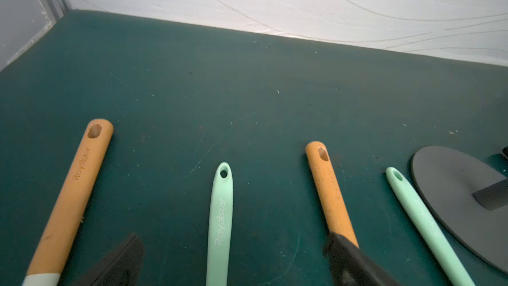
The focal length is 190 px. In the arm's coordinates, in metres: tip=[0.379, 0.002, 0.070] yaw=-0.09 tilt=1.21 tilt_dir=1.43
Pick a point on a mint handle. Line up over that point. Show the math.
Mint handle: pixel (220, 223)
Spot straight below the gripper: (225, 269)
Offset right in the image ≈ -0.005 m
Offset up in the image ≈ 0.030 m
Image right, in the arm's axes = (cos(yaw), sin(yaw)) = (cos(-0.09), sin(-0.09)) = (0.996, -0.090)
Image up, in the arm's axes = (-sin(yaw), cos(yaw)) = (0.090, 0.996)
Move = offset right × image right + offset up × image up = -0.005 × (0.996, -0.090) + 0.030 × (0.090, 0.996) = (-0.002, 0.030) m
Goal = tip + move = (0.379, 0.002) + (-0.002, 0.030) = (0.377, 0.032) m
Length of the move = √((-0.002)² + 0.030²) = 0.030 m
Lined up before moving (within 0.02 m)? 0.030 ≥ 0.02, so no
